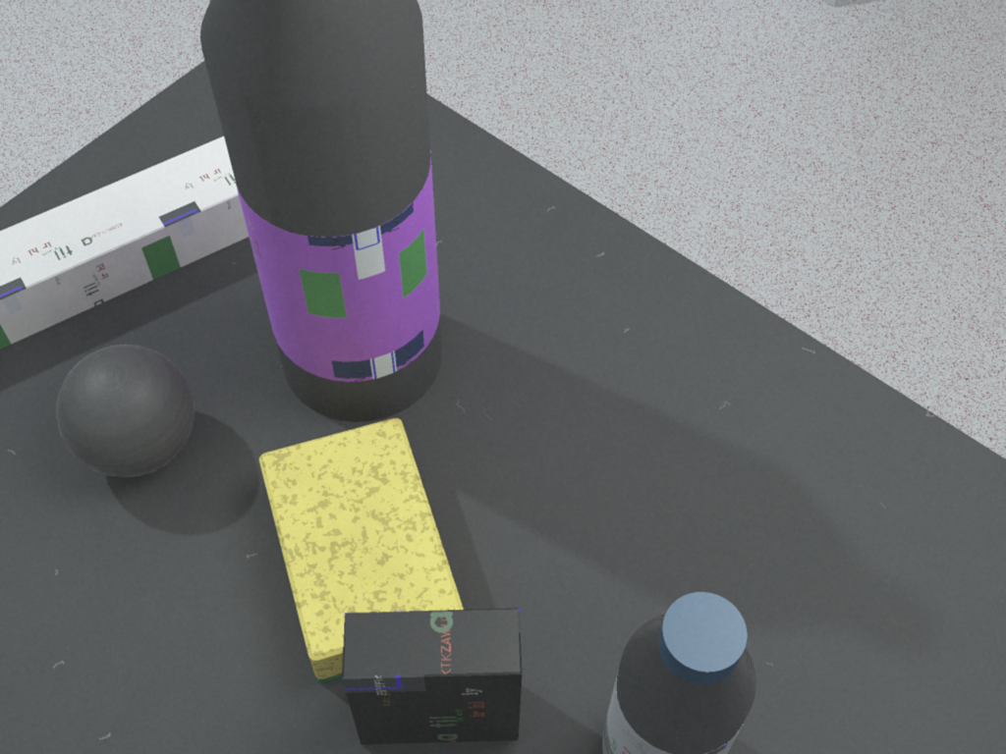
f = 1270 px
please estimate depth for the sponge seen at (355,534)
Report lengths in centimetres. 60.1
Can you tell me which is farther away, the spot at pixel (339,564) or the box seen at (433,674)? spot at pixel (339,564)
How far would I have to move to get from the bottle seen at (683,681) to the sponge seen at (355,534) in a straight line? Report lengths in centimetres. 19.9
